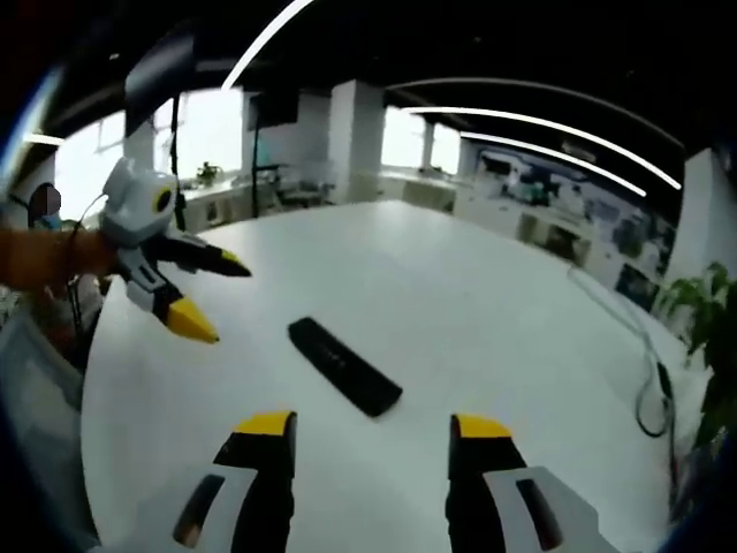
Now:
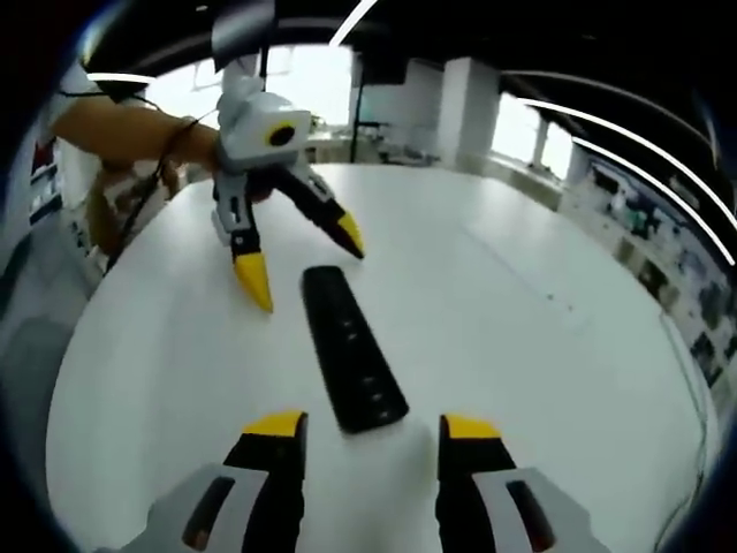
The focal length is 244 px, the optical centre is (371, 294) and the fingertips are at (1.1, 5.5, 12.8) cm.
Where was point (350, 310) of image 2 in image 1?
[333, 346]
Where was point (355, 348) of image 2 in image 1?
[349, 369]
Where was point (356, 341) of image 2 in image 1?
[346, 365]
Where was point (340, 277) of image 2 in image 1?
[314, 324]
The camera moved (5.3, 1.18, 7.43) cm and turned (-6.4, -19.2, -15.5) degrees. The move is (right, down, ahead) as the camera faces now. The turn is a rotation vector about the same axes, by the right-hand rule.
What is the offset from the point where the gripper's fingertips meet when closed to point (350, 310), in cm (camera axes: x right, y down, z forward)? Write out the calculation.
Same point in image 1: (333, 346)
Lens distortion: small
Corrected for the turn = (333, 346) rotated by (6.4, 19.2, 15.5) degrees = (406, 317)
Shift in x = 406 - 350 = 56 px
Pixels from centre = 406 - 371 = 35 px
Depth = (focal length * move right - pixels from centre * move ahead) / shift = (244 * 5.3 - 35 * 7.43) / 56 = (1293.2 - 260.05) / 56 = 1033.15 / 56 = 18.4 cm
Right of the camera = (x - centre x) * depth / focal length = (350 - 371) * 18.4 / 244 = -1.6 cm
Down from the camera = (y - centre y) * depth / focal length = (310 - 294) * 18.4 / 244 = 1.2 cm
From the fingertips = (right, down, depth) - fingertips = (-1.6, 1.2, 18.4) - (1.1, 5.5, 12.8) = (-2.7, -4.3, 5.6) cm
If I closed now, would that point be between the fingertips? no
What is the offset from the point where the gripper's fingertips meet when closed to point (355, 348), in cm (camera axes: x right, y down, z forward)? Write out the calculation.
Same point in image 1: (349, 369)
Lens distortion: small
Corrected for the turn = (349, 369) rotated by (6.4, 19.2, 15.5) degrees = (415, 344)
Shift in x = 415 - 355 = 60 px
Pixels from centre = 415 - 371 = 44 px
Depth = (focal length * move right - pixels from centre * move ahead) / shift = (244 * 5.3 - 44 * 7.43) / 60 = (1293.2 - 326.92) / 60 = 966.28 / 60 = 16.1 cm
Right of the camera = (x - centre x) * depth / focal length = (355 - 371) * 16.1 / 244 = -1.1 cm
Down from the camera = (y - centre y) * depth / focal length = (348 - 294) * 16.1 / 244 = 3.6 cm
From the fingertips = (right, down, depth) - fingertips = (-1.1, 3.6, 16.1) - (1.1, 5.5, 12.8) = (-2.2, -1.9, 3.3) cm
If I closed now, would that point be between the fingertips? no
